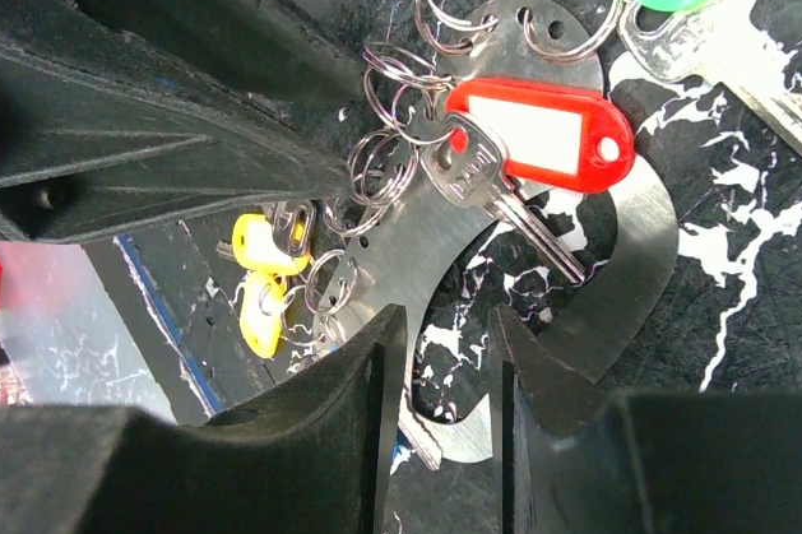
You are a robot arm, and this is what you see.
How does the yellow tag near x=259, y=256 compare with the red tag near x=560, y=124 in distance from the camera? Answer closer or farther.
Farther
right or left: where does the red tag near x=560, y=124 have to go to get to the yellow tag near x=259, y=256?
Left
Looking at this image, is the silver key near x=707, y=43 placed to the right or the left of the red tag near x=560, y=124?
Right
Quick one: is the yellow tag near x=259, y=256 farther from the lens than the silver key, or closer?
Farther
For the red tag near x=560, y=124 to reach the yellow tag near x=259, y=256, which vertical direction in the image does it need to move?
Down
